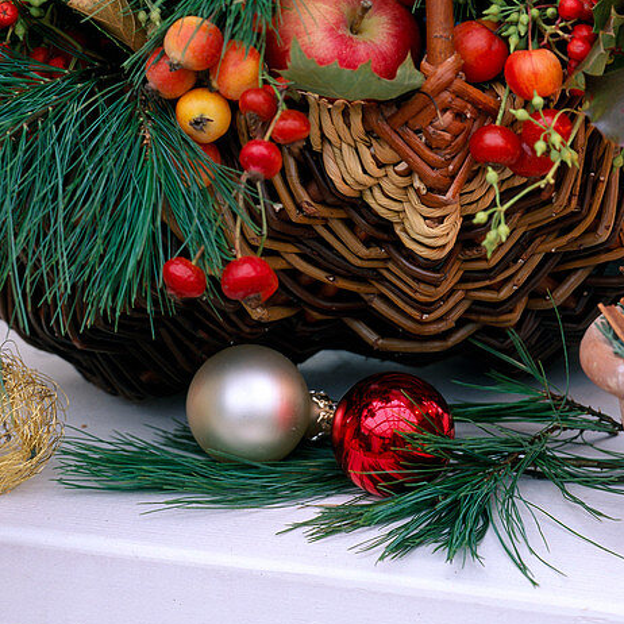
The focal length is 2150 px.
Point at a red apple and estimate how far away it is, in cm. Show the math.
Pixel: (342, 24)
Edge pixels: (276, 15), (418, 34)
Apparent size = √((418 − 276)² + (34 − 15)²) = 143 px
Physical size ≈ 6.5 cm
Distance from the camera = focal length × physical size ÷ apparent size = 2150 × 6.5 ÷ 143 = 97.7 cm
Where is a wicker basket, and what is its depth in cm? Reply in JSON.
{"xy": [405, 210], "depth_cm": 96.1}
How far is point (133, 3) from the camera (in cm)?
100.6
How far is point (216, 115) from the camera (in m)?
0.965
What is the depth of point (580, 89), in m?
0.956
